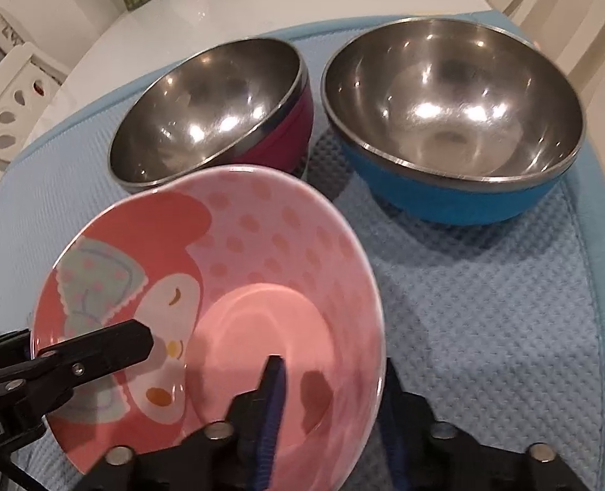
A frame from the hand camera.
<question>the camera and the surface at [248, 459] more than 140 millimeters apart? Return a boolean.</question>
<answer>false</answer>
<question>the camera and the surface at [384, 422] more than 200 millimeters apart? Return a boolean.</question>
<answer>false</answer>
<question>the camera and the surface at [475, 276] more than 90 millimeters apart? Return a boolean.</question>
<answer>true</answer>
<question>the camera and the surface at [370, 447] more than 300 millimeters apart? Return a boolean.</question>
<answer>false</answer>
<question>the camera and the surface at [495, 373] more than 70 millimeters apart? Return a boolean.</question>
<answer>true</answer>
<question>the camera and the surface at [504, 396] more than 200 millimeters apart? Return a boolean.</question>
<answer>false</answer>
